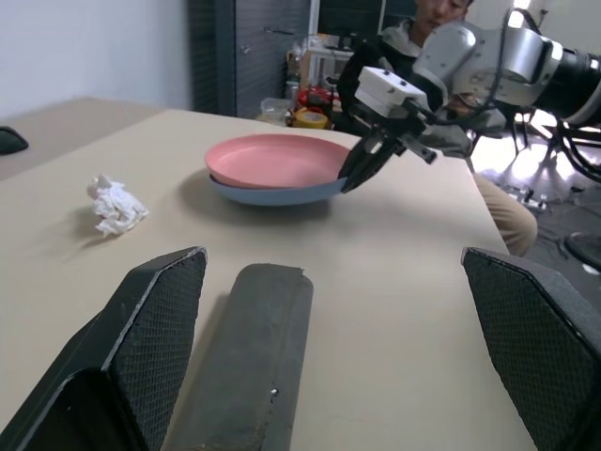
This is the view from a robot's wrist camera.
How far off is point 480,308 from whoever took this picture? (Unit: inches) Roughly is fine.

I'd say 4 in.

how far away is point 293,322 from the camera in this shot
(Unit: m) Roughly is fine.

0.25 m from the camera.

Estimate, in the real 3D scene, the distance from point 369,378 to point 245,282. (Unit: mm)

~108 mm

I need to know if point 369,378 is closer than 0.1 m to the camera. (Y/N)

N.

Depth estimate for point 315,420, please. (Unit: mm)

Depth: 216 mm.

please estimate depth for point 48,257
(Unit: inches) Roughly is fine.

Roughly 13 in.

